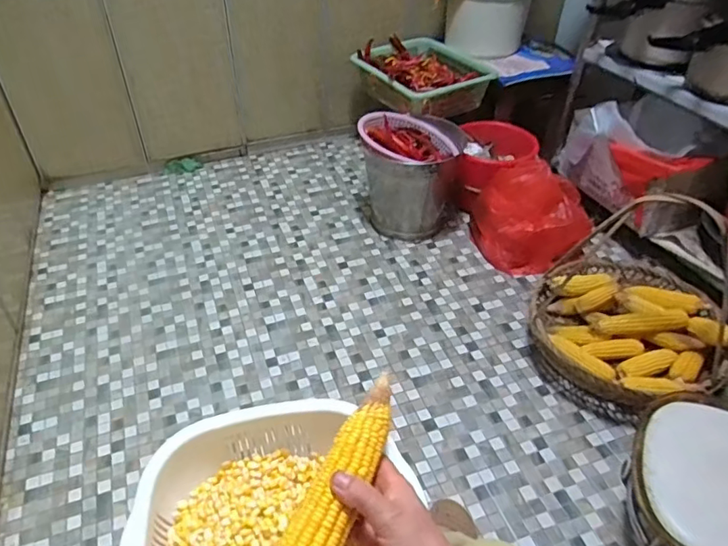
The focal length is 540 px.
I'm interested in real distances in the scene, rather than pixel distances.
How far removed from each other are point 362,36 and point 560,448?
1.477 meters

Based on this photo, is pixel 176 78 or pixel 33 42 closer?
pixel 33 42

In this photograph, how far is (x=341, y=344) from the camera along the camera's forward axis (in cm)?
141.6

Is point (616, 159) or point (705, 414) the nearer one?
point (705, 414)

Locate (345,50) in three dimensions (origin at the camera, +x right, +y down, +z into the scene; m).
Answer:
(-0.069, -0.805, 1.945)

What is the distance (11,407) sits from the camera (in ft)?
3.964

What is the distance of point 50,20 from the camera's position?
152.9 centimetres

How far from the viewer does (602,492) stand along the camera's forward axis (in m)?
1.142

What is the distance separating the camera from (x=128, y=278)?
1557 mm

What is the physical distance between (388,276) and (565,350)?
536mm

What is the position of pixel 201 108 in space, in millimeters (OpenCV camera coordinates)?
(-587, -592, 1897)

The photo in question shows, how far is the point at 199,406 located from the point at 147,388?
0.477ft

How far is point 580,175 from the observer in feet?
5.613

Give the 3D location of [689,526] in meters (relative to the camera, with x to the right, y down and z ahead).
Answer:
(0.512, 0.401, 0.895)

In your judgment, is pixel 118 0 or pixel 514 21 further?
pixel 514 21

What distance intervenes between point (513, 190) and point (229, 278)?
33.57 inches

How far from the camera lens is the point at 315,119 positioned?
2.076 m

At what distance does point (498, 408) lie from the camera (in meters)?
1.285

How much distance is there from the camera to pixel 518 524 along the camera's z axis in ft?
3.557

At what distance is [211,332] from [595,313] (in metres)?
0.995

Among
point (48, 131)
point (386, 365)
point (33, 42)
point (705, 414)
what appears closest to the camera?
point (705, 414)

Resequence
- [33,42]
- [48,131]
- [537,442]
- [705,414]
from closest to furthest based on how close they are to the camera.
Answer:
[705,414], [537,442], [33,42], [48,131]

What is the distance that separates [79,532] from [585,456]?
1.061 metres
